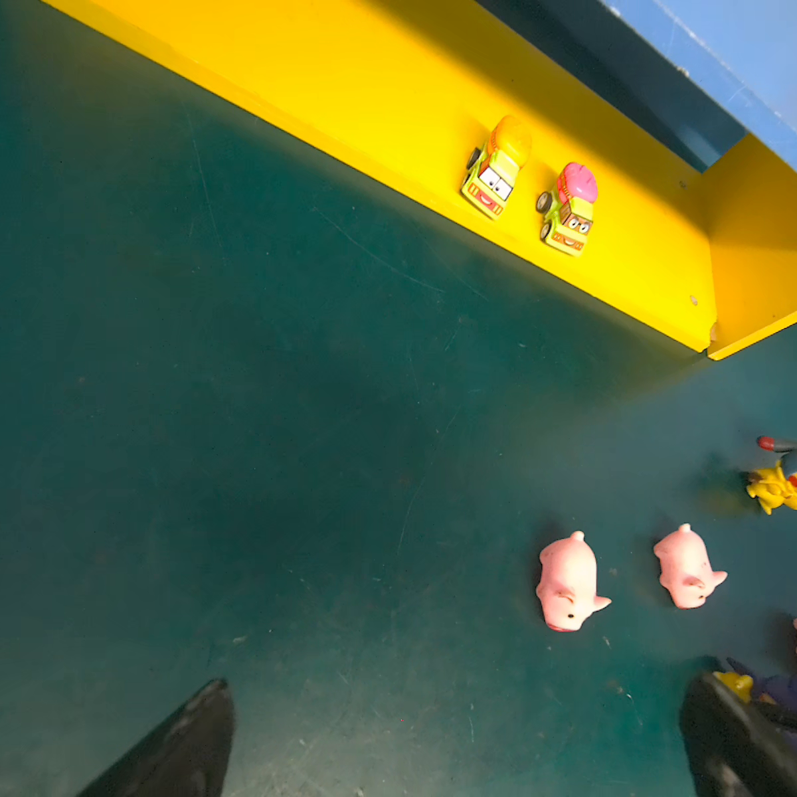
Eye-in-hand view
If the pink plastic pig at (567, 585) were pushed sideways toward the image's nearest edge, would it go right or left? Right.
If you cut the photo in half but wanted to keep the pink plastic pig, which half would you keep, left or right? Right.
